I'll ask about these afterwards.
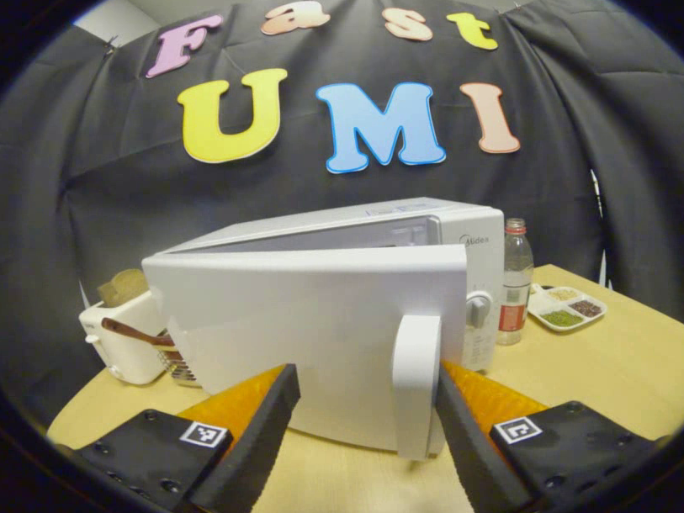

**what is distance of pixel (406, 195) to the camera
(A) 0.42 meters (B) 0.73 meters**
B

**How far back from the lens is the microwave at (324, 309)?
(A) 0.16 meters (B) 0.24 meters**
A

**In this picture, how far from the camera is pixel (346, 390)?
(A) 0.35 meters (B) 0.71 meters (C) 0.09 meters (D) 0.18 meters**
D

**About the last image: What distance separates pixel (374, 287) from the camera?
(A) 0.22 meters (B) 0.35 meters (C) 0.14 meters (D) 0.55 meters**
C

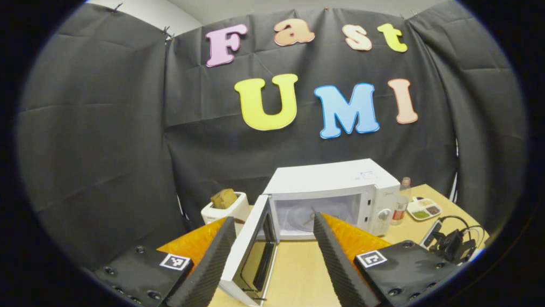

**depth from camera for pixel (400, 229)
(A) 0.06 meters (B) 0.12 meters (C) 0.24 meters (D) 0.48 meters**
D

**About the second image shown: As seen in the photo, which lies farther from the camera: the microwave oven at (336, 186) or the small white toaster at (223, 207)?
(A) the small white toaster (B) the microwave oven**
A

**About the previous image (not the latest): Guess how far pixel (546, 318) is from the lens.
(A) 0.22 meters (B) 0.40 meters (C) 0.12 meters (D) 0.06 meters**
B

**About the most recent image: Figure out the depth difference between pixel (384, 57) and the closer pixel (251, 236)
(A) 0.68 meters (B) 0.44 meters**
B

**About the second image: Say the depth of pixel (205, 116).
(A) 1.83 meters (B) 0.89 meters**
B

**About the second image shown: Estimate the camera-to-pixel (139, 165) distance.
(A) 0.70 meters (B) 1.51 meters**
A

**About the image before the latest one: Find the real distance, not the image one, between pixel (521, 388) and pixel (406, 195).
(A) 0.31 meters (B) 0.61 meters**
B

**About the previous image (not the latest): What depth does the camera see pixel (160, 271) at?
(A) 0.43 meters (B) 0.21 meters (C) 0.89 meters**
B

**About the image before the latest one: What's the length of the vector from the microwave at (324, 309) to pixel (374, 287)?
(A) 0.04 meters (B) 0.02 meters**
A

